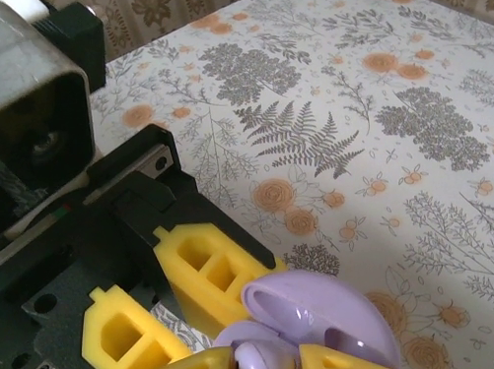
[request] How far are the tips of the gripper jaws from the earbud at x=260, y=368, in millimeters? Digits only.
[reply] 13
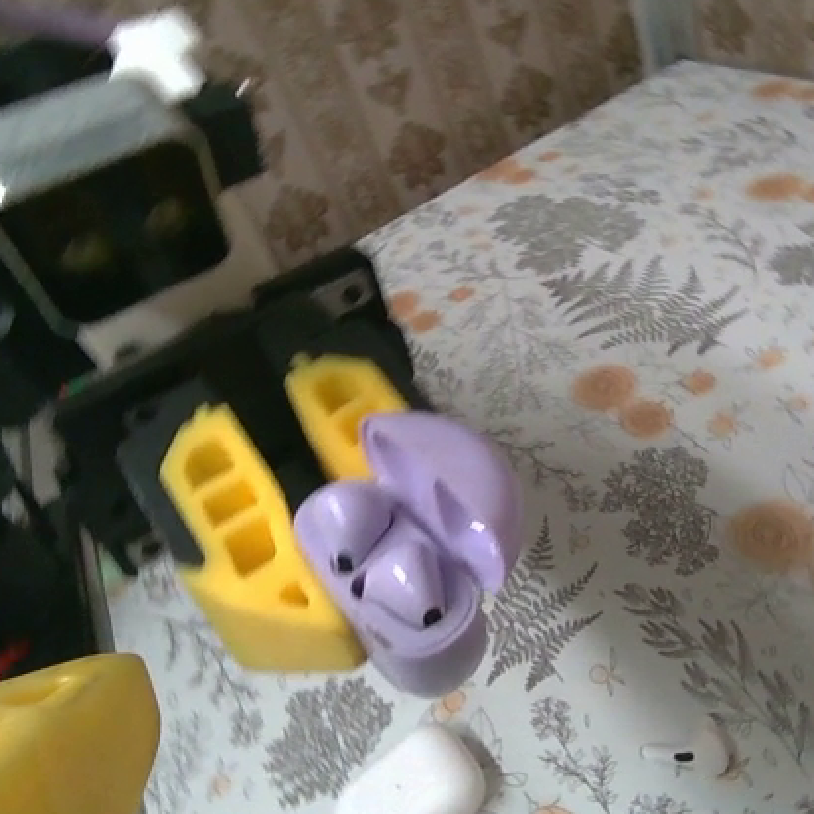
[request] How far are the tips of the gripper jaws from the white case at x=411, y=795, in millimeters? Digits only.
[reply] 242
